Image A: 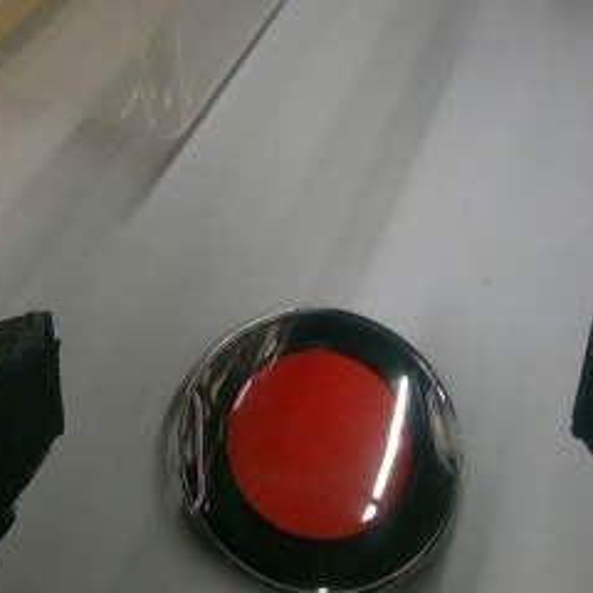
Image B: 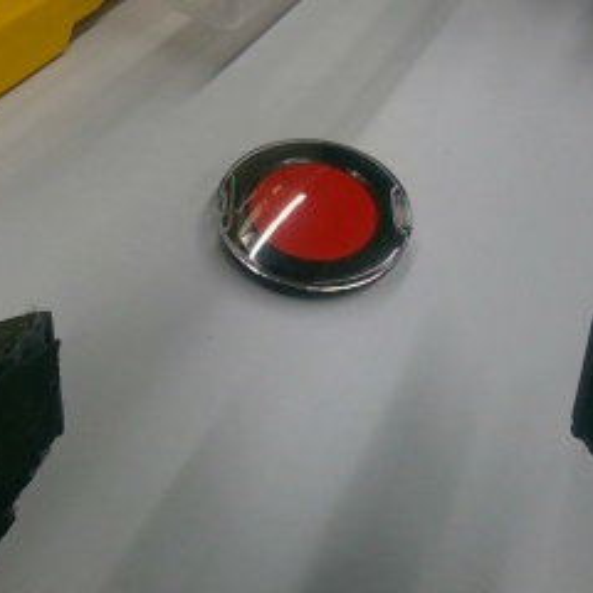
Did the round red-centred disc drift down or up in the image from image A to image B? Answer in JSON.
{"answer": "up"}
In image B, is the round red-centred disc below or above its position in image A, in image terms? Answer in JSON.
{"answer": "above"}
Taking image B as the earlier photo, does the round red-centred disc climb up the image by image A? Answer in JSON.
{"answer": "no"}
